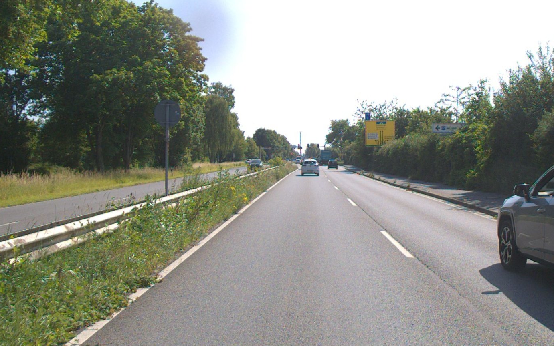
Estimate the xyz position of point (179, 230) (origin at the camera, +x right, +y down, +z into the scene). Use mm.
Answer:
(-1701, 968, 11504)

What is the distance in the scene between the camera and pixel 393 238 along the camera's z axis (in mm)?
13042

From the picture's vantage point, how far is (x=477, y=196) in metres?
26.6

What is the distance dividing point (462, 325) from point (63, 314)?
3.70m

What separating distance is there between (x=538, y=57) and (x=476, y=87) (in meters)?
13.7

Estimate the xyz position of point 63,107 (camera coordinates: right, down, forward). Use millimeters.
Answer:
(-17236, -5081, 53705)

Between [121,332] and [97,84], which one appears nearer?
[121,332]

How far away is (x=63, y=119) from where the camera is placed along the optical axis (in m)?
64.6

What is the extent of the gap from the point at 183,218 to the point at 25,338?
7.54 meters

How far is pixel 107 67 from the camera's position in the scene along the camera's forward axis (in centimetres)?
5563

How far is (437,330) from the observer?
6092 millimetres

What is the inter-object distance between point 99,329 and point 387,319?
9.09 ft

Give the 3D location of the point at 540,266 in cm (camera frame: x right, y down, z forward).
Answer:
(348, 118, 836)

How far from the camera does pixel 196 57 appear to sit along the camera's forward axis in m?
59.4

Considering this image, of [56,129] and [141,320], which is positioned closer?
[141,320]

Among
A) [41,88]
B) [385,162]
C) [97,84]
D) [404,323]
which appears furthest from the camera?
[385,162]

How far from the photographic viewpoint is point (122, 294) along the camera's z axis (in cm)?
737

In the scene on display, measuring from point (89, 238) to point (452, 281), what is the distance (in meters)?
4.68

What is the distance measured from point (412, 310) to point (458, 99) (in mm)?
37407

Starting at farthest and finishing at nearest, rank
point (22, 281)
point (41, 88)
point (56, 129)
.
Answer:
point (56, 129) → point (41, 88) → point (22, 281)

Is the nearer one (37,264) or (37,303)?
(37,303)

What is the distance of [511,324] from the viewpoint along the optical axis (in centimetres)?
621

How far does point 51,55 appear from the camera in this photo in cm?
5648
